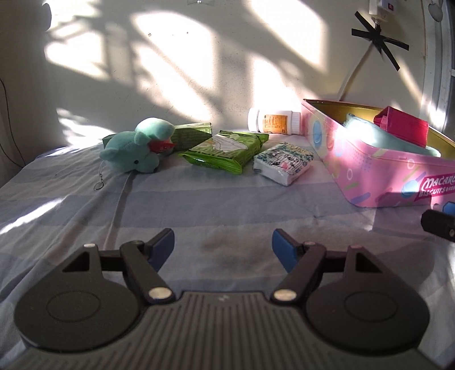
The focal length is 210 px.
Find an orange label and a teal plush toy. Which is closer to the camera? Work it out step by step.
Orange label: at (273, 123), depth ≈ 39.5 cm
Teal plush toy: at (130, 150), depth ≈ 25.7 cm
Comparison: 25.7 < 39.5
Closer: teal plush toy
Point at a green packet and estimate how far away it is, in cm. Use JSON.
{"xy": [228, 150], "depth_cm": 27.7}
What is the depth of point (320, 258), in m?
0.081
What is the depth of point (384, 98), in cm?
42.1
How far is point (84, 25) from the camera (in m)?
0.292
